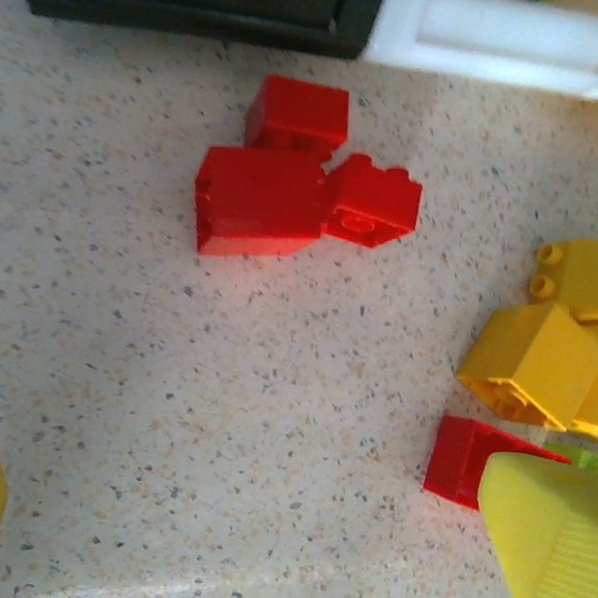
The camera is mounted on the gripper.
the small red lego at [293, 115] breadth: 2.4 cm
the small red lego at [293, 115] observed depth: 17.0 cm
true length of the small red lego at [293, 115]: 3.8 cm
